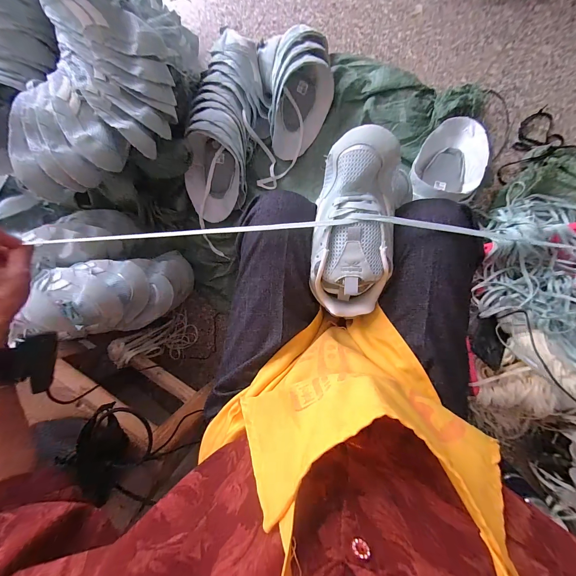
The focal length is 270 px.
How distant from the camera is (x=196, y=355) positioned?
86.0 centimetres

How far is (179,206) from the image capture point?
0.780 m

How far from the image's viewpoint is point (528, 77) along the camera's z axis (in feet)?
2.231

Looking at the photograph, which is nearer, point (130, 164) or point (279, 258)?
point (279, 258)

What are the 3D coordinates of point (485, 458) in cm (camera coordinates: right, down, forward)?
(16.3, 14.1, 22.1)

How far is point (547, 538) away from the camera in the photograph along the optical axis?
0.648 feet

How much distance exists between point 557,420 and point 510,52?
2.954 feet

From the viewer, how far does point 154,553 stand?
0.614 feet

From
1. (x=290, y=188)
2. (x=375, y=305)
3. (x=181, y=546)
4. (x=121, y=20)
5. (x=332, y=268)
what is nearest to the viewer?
(x=181, y=546)

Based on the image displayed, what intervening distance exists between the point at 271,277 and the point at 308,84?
645mm

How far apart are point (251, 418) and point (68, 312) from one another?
0.497 meters

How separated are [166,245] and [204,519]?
74.2cm

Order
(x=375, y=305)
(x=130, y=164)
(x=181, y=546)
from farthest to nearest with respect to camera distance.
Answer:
(x=130, y=164), (x=375, y=305), (x=181, y=546)

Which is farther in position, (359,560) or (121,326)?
(121,326)

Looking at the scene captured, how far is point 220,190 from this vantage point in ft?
2.467

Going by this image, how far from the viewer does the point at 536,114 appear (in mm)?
672

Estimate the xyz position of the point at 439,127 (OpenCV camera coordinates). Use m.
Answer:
(0.363, -0.385, 0.642)

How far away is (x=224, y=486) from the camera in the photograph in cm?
22.1

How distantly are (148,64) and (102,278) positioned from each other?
42.0 cm

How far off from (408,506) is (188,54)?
3.168 feet

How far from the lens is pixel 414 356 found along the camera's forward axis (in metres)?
0.339

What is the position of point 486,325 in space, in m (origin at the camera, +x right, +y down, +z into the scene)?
(0.491, 0.093, 0.659)
